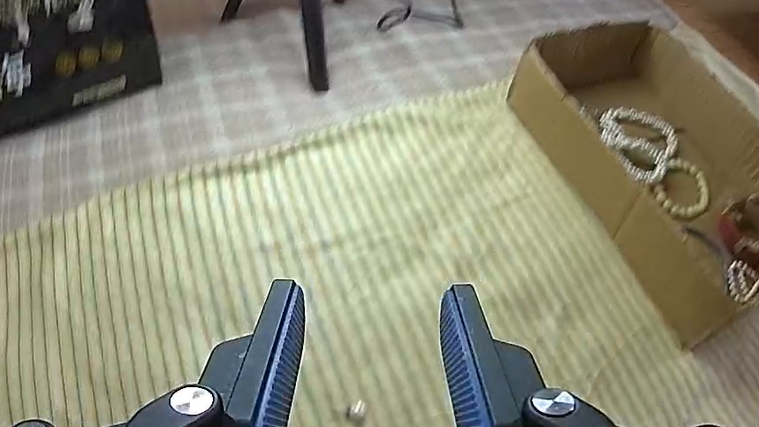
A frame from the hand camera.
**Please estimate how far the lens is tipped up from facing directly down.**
37°.

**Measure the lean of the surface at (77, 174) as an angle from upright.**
90°.

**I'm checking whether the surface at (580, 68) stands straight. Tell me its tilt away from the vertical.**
13°.

